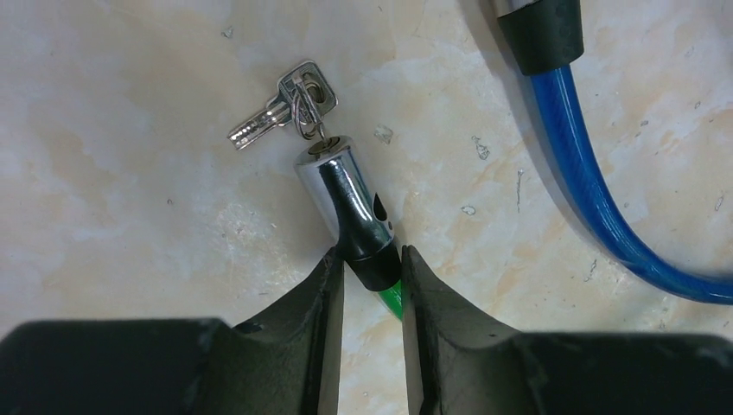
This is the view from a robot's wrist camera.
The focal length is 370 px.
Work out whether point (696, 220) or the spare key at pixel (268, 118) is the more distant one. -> point (696, 220)
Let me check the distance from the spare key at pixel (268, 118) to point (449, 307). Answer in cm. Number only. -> 9.0
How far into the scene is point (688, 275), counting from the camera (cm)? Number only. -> 16.4
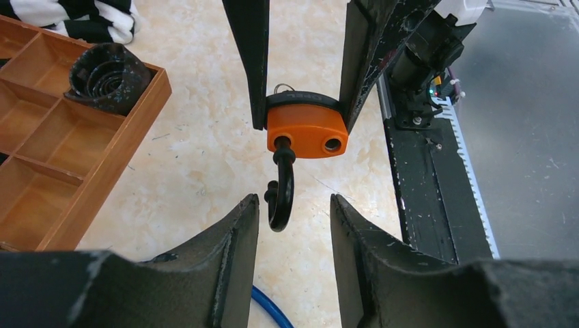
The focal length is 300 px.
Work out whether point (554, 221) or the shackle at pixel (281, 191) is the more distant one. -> point (554, 221)
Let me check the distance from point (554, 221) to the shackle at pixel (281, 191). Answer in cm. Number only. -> 50.3
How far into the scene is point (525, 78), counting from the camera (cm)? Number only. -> 57.4
